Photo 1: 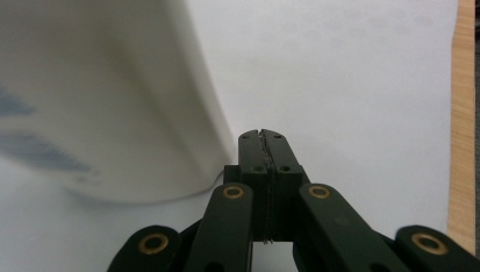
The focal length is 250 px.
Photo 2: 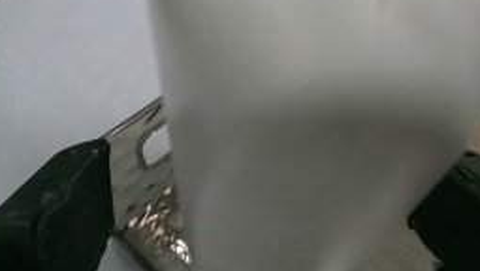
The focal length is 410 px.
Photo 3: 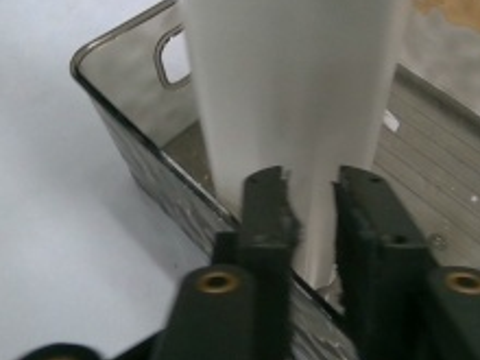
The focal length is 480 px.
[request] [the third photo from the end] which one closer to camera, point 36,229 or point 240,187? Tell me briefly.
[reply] Point 240,187 is nearer.
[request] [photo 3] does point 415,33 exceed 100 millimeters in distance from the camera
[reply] yep
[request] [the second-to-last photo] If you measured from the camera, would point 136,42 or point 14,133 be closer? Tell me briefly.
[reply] Pretty sure it's point 14,133.
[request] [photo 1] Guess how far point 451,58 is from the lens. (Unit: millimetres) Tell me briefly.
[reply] The camera is 166 millimeters from point 451,58.
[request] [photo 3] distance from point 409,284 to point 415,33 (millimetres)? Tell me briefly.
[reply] Straight line: 197 millimeters.
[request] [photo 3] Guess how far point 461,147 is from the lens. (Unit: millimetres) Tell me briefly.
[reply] The depth is 227 millimeters.
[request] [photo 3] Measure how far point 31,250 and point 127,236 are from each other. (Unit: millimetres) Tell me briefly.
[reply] It comes to 44 millimeters.
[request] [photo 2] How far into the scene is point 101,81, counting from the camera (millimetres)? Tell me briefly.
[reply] I'd say 293 millimeters.
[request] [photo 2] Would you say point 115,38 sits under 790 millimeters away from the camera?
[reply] yep
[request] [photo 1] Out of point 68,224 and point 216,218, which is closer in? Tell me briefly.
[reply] Point 216,218 is closer.
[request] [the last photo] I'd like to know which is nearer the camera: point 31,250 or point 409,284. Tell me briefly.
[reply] Point 409,284 sits closer.
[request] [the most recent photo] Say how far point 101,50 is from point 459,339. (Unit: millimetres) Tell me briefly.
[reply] Close to 160 millimeters.
